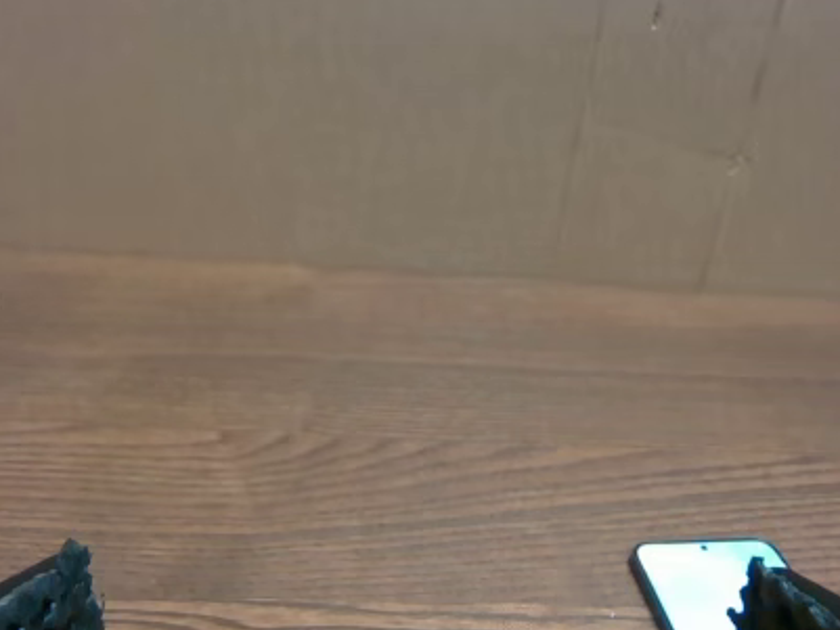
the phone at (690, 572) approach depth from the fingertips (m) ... 0.174
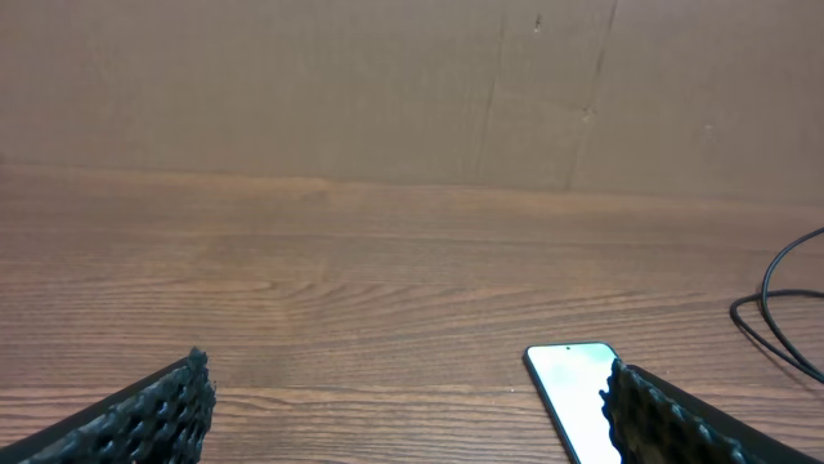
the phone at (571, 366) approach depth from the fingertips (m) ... 0.175
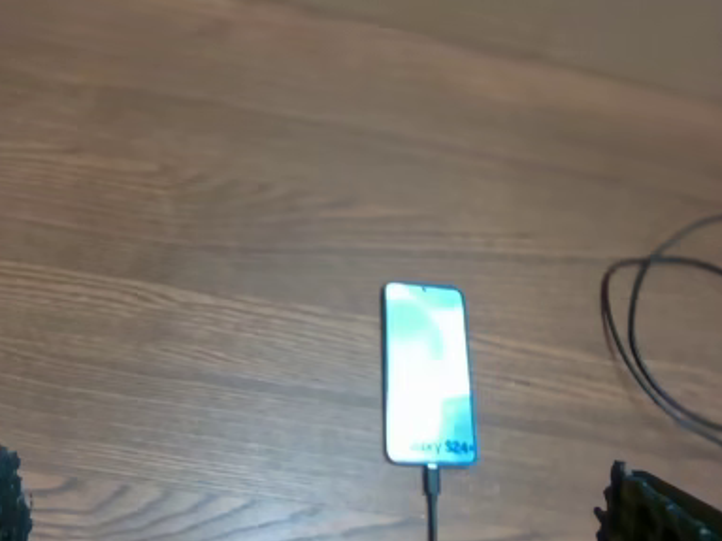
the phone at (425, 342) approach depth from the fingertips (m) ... 0.384
